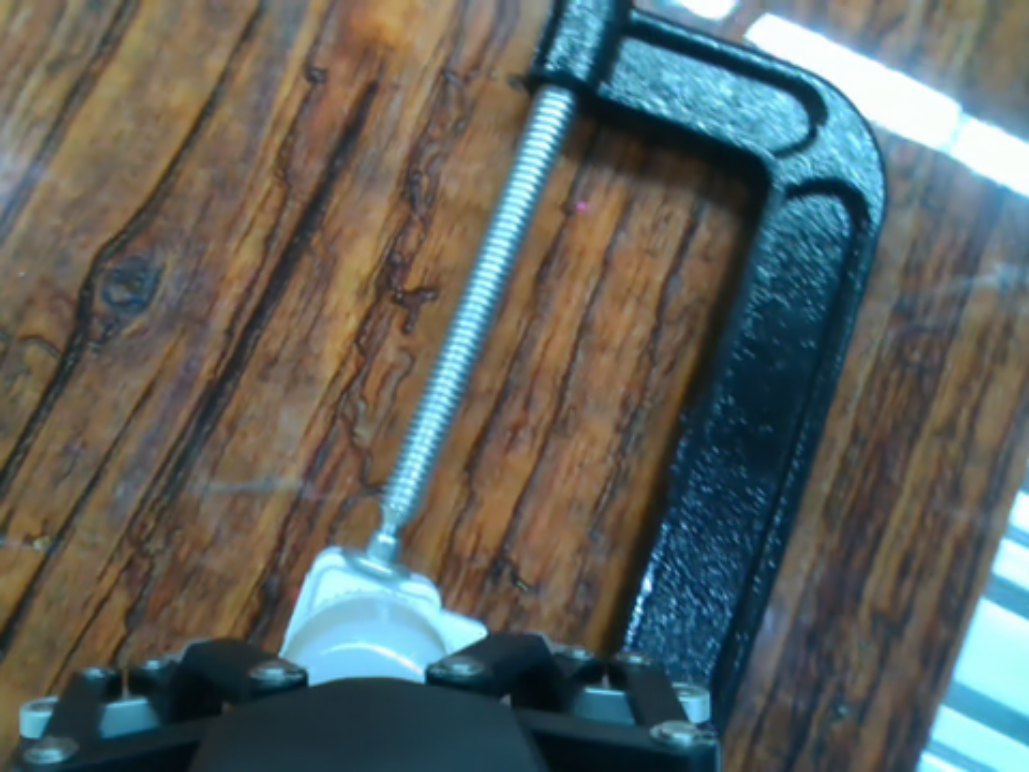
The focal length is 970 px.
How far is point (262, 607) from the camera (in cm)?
34.2
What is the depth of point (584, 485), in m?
0.345
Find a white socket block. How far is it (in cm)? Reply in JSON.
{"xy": [369, 622], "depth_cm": 22.1}
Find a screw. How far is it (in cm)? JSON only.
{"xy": [470, 301], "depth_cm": 32.7}
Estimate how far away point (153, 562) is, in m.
0.343
